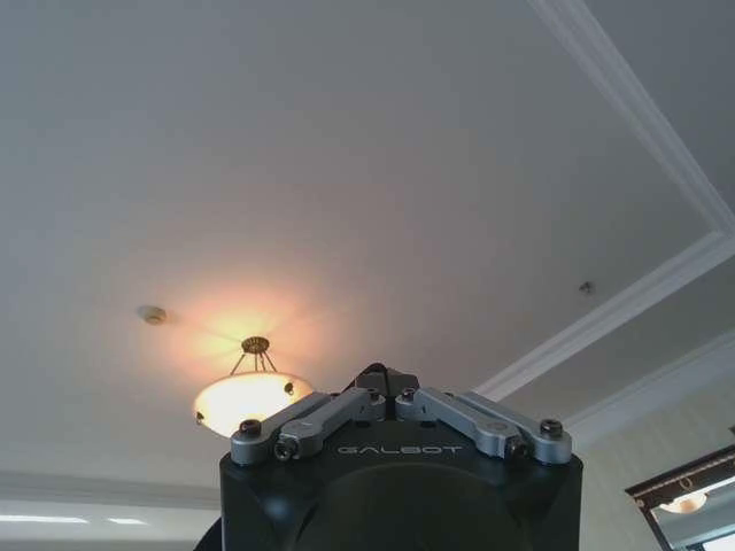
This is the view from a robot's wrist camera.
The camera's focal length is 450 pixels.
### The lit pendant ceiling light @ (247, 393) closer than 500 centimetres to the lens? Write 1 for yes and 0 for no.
1

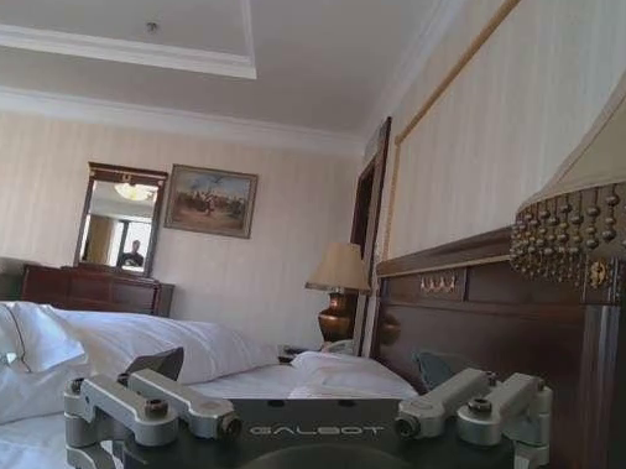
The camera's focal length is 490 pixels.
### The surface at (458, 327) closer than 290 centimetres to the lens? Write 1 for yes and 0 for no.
1

